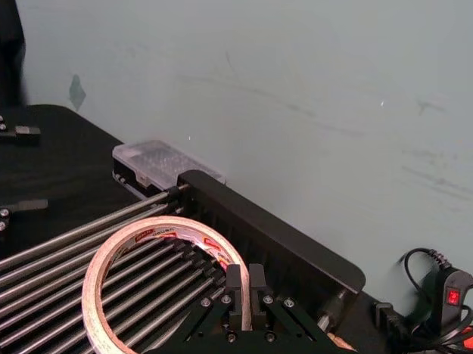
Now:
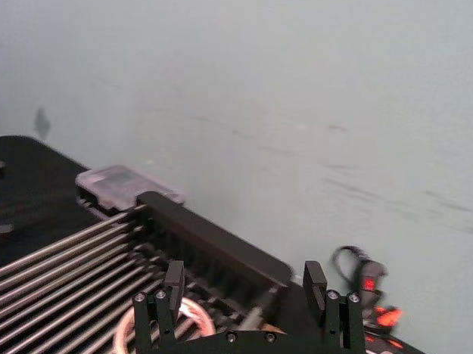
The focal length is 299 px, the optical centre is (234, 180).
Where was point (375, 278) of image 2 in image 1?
[462, 291]
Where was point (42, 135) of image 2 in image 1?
[76, 105]
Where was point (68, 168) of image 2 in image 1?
[104, 140]
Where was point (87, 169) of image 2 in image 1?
[122, 142]
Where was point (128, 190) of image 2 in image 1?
[166, 167]
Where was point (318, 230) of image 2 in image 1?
[387, 226]
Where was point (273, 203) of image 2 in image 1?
[333, 191]
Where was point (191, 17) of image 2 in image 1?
out of view
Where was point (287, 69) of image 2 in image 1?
[372, 31]
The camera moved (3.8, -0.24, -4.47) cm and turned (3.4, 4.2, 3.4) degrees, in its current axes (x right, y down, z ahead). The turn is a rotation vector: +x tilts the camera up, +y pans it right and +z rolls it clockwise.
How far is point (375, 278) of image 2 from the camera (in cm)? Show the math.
Same point in image 1: (462, 291)
Lens distortion: small
Without the rotation = (462, 291) rotated by (-3.4, -4.2, -3.4) degrees = (440, 292)
Parallax in x = 440 - 375 = 65 px
Pixels from centre = 440 - 234 = 206 px
Depth = (focal length × move right - pixels from centre × move ahead) / parallax = (299 × 3.8 - 206 × (-4.47)) / 65 = (1136.2 - (-920.82)) / 65 = 2057.02 / 65 = 31.6 cm
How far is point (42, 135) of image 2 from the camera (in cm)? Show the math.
Same point in image 1: (76, 105)
Lens distortion: small
Without the rotation = (76, 105) rotated by (-3.4, -4.2, -3.4) degrees = (45, 131)
Parallax in y = 131 - 135 = -4 px, too small to triangulate
Depth ≈ 70.0 cm
